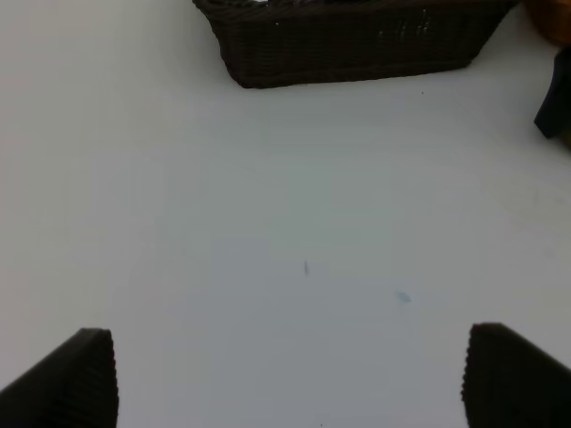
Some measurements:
From the wrist camera, does the dark basket at pixel column 345, row 42 show up left or right of the gripper?
=> Right
What vertical offset, in the gripper frame, lies between the dark basket at pixel column 345, row 42 and the gripper's approach axis? I need it in cm. A rough figure will do.
=> Up: 2 centimetres
What distance separates the dark basket at pixel column 345, row 42 from the camera? I need it in cm. A rough figure will do.
=> 41 centimetres
